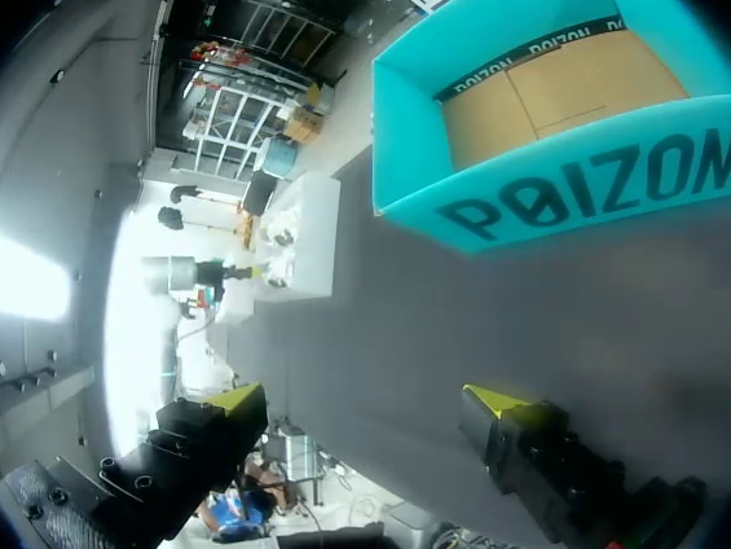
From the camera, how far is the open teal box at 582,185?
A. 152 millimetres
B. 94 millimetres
A
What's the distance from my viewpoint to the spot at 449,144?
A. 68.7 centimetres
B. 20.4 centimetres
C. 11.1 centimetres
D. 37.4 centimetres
D
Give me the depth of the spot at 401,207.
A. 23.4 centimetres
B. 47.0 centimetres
A
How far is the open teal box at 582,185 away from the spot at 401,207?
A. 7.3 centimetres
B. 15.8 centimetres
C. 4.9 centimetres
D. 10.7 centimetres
B
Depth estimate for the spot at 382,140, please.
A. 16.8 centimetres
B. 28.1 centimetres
B
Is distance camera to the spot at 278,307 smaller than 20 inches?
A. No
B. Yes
A
